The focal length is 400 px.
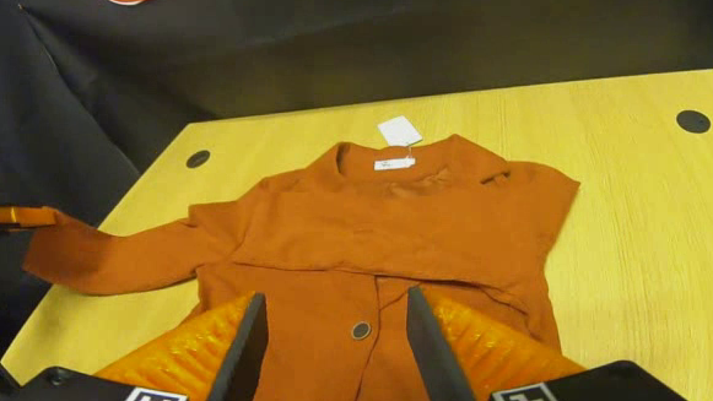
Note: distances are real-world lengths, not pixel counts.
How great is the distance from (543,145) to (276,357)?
448mm

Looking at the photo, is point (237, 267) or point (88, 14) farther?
point (88, 14)

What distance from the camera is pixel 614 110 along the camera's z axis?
0.495 metres

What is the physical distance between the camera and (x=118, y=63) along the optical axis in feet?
2.314

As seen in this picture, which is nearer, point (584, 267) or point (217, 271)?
point (584, 267)

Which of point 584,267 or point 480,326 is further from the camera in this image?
point 584,267

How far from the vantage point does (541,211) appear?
404mm

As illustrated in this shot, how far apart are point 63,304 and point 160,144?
542mm

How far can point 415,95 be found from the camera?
659 millimetres

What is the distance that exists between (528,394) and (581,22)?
599 mm

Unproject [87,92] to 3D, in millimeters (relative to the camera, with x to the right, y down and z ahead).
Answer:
(-658, -270, 763)

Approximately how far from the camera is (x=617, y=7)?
0.426m

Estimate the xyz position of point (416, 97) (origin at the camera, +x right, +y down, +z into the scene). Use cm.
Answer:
(10.8, -20.2, 66.2)

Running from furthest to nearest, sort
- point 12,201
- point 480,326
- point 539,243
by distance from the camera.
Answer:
point 12,201 > point 539,243 > point 480,326

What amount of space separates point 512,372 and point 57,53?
3.414 feet

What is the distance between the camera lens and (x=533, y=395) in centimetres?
7.9

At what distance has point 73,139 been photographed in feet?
2.624

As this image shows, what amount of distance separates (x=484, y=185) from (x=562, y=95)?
0.265 m

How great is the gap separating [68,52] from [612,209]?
1.096 m

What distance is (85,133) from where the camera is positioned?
32.07 inches

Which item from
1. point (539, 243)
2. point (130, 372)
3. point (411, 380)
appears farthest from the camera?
point (539, 243)

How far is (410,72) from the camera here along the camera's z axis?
618mm

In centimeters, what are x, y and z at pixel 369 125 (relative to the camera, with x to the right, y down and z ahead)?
(2.3, -14.1, 64.7)
